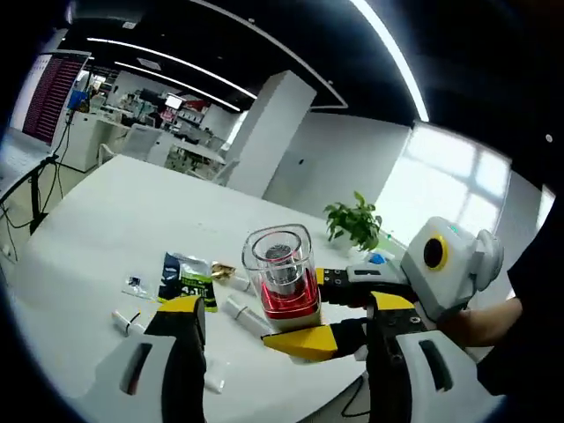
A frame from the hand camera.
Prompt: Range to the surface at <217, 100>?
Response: 5.07 m

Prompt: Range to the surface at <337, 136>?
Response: 3.37 m

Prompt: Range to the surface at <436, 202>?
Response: 1.85 m

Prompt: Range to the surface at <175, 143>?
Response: 2.05 m

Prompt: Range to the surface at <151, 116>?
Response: 3.10 m

